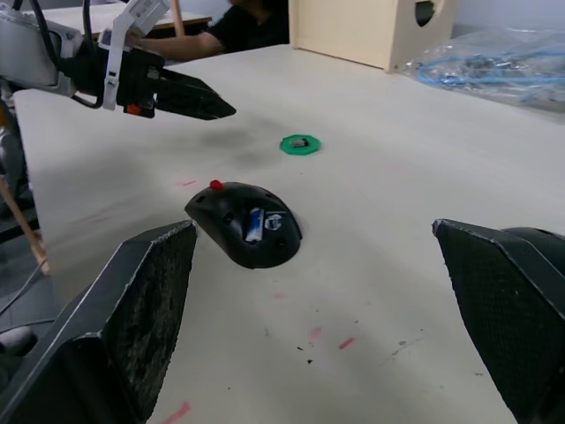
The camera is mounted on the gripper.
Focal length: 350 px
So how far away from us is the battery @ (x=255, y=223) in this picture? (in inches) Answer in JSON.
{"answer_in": 10.1}
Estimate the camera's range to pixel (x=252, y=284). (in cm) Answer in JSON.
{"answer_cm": 23.4}
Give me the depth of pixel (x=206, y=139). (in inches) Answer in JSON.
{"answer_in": 17.0}
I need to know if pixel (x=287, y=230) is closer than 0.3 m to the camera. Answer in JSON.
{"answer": true}
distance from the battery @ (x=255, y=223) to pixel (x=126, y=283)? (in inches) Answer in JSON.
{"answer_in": 7.6}
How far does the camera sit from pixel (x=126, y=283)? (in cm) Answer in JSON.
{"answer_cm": 6.2}
